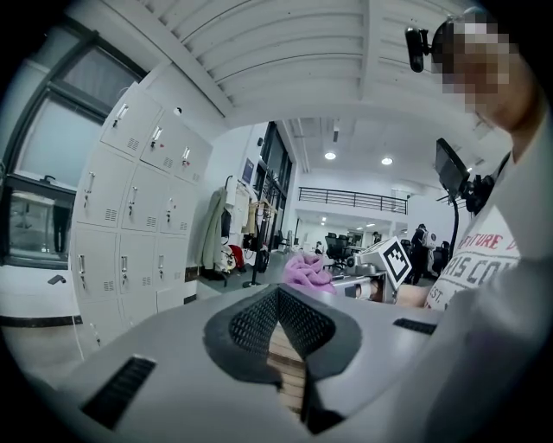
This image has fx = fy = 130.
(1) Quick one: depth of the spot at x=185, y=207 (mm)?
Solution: 1038 millimetres
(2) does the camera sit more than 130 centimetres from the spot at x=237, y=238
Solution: yes
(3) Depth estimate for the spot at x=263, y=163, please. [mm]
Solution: 3618 millimetres
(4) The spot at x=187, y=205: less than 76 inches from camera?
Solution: yes
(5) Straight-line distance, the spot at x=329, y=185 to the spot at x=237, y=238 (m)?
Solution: 5.405 metres
